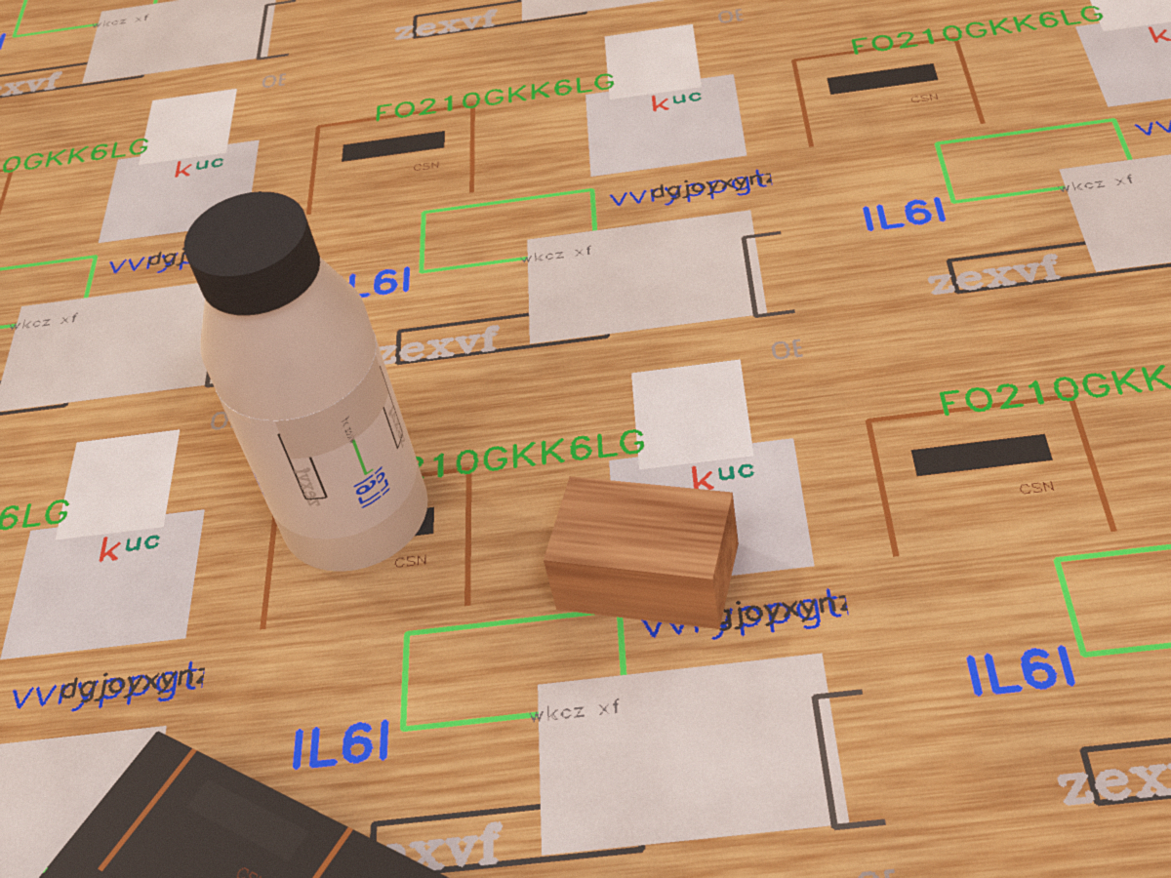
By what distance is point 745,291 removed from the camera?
510 mm

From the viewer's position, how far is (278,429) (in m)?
0.414

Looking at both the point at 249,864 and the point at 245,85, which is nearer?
the point at 249,864

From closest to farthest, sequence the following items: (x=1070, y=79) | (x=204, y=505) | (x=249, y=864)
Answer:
(x=249, y=864)
(x=204, y=505)
(x=1070, y=79)

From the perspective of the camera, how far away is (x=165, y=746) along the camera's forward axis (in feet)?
1.322

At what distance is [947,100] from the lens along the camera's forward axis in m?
0.556

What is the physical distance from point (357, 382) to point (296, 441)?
2.2cm

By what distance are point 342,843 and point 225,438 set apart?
0.529 ft

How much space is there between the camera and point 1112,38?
0.566m

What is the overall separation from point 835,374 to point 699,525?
84mm

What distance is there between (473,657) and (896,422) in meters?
0.137

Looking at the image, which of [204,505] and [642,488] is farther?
[204,505]

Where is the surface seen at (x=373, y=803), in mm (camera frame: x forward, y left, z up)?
(409, 53, -91)

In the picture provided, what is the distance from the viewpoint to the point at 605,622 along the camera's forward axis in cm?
43.5

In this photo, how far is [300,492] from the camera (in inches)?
17.05

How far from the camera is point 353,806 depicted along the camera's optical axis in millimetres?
409

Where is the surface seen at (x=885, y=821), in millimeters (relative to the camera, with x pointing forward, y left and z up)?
(387, -71, -90)
